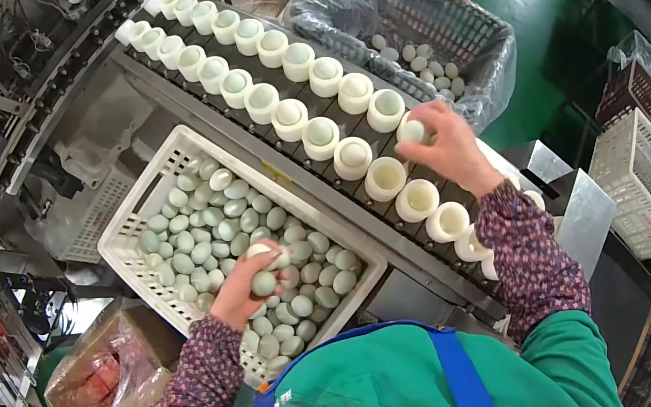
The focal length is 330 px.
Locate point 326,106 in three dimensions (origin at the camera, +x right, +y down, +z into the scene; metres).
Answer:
(0.002, -0.179, 0.591)

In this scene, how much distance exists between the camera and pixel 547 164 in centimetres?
58.5

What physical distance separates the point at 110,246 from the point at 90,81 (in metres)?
0.786

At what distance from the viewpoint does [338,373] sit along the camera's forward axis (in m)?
0.300

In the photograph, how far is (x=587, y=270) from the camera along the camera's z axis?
1.448 feet

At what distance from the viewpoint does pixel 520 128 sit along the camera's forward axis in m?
1.779

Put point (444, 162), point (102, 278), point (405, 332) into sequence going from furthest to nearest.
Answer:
point (102, 278) → point (444, 162) → point (405, 332)

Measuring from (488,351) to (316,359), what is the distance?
182 mm

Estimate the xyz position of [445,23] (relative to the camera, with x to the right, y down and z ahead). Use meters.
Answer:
(0.324, -0.467, 0.723)

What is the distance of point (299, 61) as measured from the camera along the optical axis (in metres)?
0.552

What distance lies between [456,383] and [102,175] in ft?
3.602

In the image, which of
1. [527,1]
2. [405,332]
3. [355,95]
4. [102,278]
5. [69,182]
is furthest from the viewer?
[527,1]

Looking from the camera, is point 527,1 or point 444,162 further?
point 527,1

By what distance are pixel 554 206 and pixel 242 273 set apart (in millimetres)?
633

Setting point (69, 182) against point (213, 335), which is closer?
point (213, 335)

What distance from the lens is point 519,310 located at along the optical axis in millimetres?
388

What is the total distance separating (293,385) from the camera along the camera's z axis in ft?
0.989

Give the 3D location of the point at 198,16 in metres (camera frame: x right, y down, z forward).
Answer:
(-0.265, -0.397, 0.576)

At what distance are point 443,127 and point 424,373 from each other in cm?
29.3

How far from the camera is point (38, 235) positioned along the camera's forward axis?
0.899m

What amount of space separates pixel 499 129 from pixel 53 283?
2.385 meters

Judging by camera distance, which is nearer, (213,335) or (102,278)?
(213,335)

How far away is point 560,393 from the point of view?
0.600 feet
